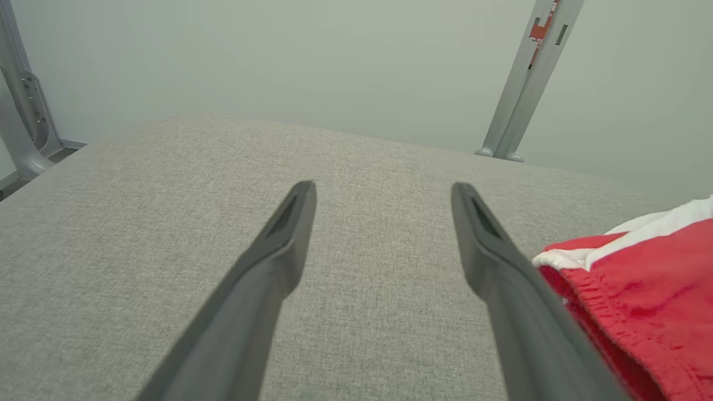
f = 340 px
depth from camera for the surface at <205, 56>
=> Estimated at 0.652 metres.
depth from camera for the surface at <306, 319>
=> Estimated at 0.198 metres.
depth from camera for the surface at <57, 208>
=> Estimated at 0.255 metres.
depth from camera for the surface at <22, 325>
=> Estimated at 0.183 metres.
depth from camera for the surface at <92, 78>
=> Estimated at 0.706 metres.
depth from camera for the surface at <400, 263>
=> Estimated at 0.237 metres.
